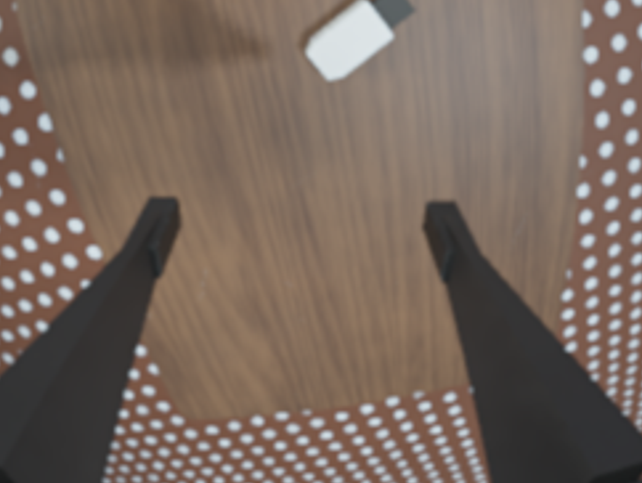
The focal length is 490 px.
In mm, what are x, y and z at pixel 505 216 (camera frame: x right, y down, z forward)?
(117, -13, 297)

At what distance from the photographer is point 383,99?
0.25m

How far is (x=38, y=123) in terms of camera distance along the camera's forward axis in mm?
246

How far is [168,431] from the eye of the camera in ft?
1.34

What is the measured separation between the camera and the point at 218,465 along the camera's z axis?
445 millimetres

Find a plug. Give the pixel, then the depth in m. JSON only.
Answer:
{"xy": [359, 33], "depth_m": 0.216}

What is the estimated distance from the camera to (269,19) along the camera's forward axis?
223mm

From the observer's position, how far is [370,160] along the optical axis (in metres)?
0.27

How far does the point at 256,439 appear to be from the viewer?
0.42 metres

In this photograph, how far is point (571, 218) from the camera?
0.30m
